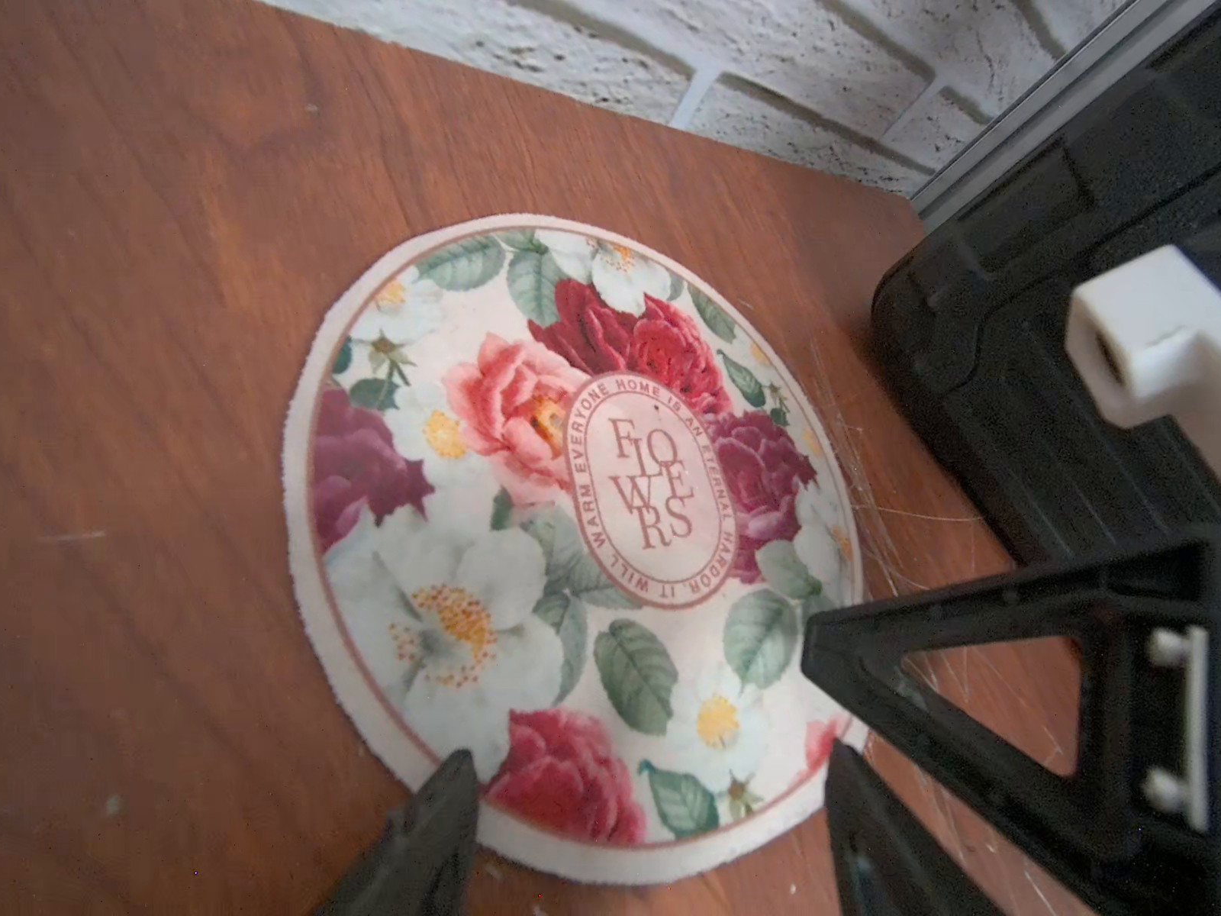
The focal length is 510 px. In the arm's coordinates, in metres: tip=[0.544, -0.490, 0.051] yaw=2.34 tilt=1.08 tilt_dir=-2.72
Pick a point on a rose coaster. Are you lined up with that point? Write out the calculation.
Rose coaster: at (568, 507)
Spot straight below the gripper: (591, 762)
Offset right in the picture ≈ -0.011 m
Offset up in the picture ≈ 0.055 m
Picture right, in the arm's axes = (cos(yaw), sin(yaw)) = (cos(2.34), sin(2.34)) = (-0.696, 0.718)
Picture up, in the arm's axes = (-sin(yaw), cos(yaw)) = (-0.718, -0.696)
Move = offset right × picture right + offset up × picture up = -0.011 × (-0.696, 0.718) + 0.055 × (-0.718, -0.696) = (-0.032, -0.046) m
New position = tip + move = (0.544, -0.490) + (-0.032, -0.046) = (0.512, -0.536) m
Distance to move = √((-0.032)² + (-0.046)²) = 0.056 m
Lined up (within 0.02 m)? 0.056 ≥ 0.02, so no
